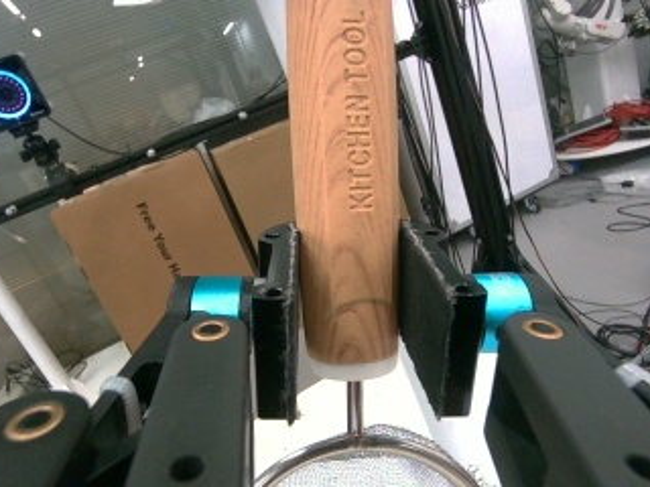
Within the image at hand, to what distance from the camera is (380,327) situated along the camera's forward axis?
0.101 metres

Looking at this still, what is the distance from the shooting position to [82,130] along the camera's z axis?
7.468 feet

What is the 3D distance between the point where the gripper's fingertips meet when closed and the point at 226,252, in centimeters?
182.8

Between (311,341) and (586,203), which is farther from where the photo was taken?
(586,203)

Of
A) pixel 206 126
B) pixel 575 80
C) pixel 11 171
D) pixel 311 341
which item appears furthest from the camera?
pixel 575 80

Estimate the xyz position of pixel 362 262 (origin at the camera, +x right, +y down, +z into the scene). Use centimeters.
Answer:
(0.8, 0.4, 9.9)

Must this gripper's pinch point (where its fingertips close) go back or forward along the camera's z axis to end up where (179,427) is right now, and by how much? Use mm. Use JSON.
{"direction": "back", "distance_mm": 64}

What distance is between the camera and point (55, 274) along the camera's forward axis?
230.4cm

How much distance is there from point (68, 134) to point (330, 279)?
261.2 centimetres

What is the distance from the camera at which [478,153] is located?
1.311m

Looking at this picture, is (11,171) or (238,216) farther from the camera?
(11,171)

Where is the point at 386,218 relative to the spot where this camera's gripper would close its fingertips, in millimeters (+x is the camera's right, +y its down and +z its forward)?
(11, -12, -13)

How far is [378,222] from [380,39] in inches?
1.55

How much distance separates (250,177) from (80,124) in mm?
1120

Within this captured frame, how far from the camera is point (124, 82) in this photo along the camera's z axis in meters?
2.307

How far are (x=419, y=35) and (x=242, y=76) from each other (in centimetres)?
153.5

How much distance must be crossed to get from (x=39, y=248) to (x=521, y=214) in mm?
2567

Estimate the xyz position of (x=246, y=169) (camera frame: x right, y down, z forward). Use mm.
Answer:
(-332, -313, 1852)

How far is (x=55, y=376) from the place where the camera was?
2.025 m

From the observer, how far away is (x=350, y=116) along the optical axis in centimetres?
9.7

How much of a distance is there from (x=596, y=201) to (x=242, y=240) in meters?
1.742

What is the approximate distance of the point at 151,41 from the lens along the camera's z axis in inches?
91.16

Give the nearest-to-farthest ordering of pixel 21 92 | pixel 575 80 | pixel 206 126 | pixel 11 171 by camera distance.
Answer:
pixel 21 92
pixel 206 126
pixel 11 171
pixel 575 80

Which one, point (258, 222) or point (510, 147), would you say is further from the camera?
point (510, 147)

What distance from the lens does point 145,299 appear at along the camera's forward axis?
71.35 inches

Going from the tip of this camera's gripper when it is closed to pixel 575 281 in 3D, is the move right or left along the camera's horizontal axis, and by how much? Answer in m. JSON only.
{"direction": "right", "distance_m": 0.967}

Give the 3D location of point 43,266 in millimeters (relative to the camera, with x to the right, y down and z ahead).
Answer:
(-1505, 126, 2274)
